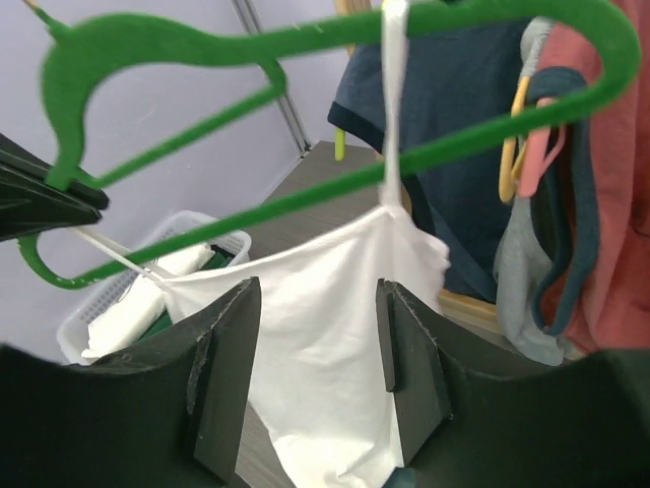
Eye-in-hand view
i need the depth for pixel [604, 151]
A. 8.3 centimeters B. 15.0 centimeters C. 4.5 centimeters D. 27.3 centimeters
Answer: D
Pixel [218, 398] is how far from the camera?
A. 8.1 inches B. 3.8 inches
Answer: B
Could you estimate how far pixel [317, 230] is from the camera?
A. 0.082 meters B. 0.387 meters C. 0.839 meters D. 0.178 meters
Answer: C
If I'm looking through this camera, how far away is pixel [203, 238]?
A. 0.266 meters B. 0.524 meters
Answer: A
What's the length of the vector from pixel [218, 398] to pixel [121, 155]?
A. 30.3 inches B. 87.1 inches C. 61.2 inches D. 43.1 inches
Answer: A
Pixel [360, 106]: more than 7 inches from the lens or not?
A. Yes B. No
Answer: A
